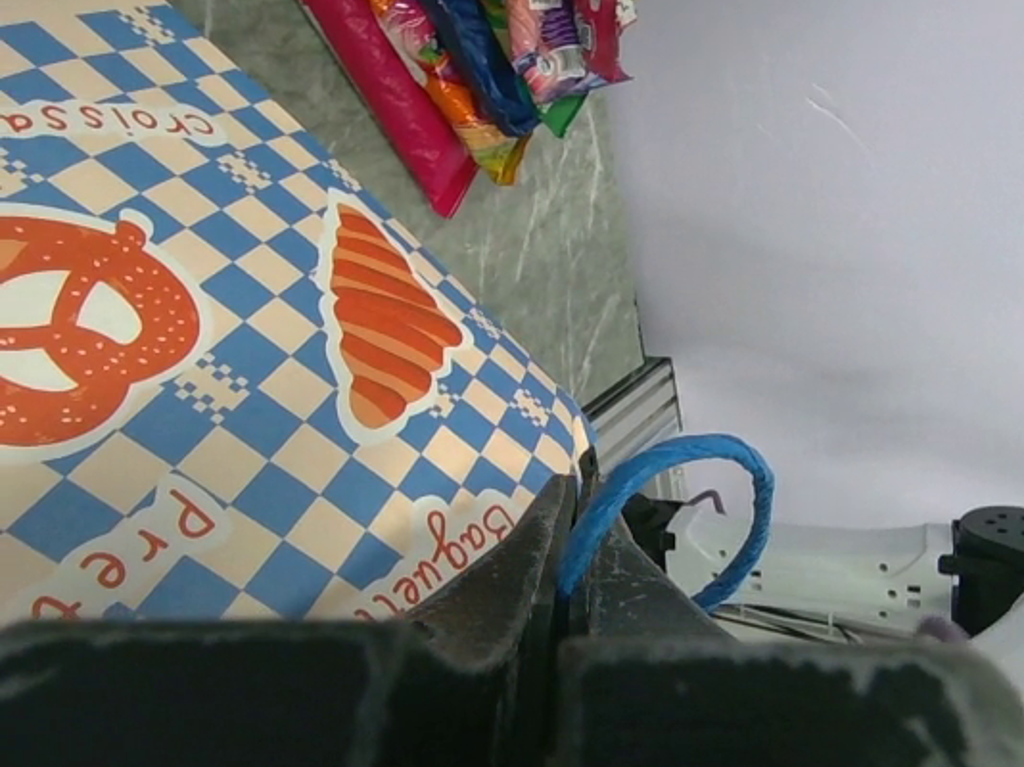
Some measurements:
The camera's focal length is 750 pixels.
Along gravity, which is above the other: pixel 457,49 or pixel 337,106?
It's pixel 457,49.
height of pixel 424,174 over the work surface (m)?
It's 0.020 m up.
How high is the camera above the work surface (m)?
It's 0.393 m up.
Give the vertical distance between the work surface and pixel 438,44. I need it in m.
It's 0.064 m up.
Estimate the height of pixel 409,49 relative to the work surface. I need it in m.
It's 0.049 m up.
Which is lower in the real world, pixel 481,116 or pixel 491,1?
Pixel 481,116 is lower.
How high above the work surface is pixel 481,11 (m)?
Its height is 0.099 m.
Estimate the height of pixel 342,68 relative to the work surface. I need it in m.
It's 0.000 m up.
